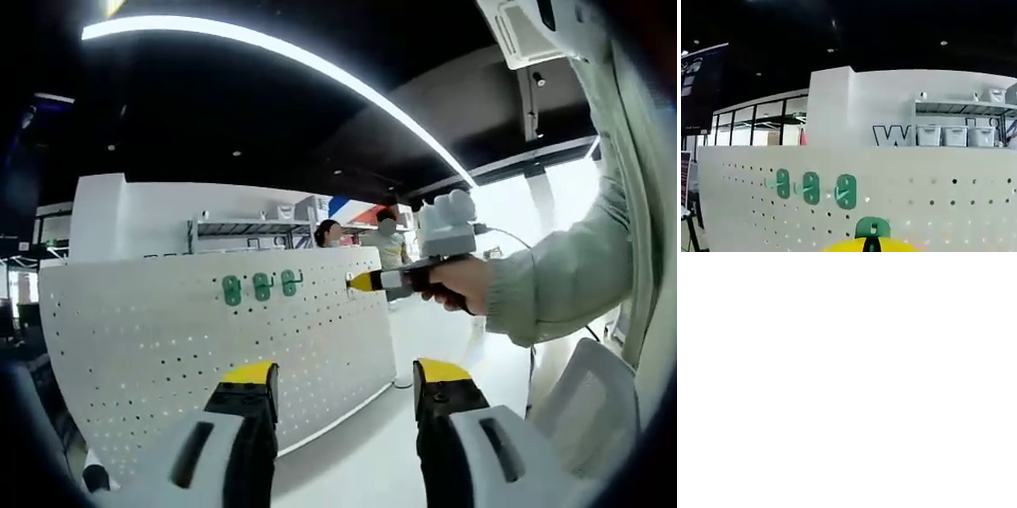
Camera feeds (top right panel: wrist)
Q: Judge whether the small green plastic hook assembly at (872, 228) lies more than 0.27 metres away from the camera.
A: No.
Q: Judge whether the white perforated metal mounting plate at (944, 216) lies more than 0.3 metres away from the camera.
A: No.
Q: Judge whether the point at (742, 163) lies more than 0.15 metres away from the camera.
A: Yes.
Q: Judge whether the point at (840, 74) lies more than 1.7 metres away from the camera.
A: Yes.
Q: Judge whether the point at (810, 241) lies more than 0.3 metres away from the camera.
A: No.
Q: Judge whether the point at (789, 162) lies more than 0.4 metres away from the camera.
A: No.
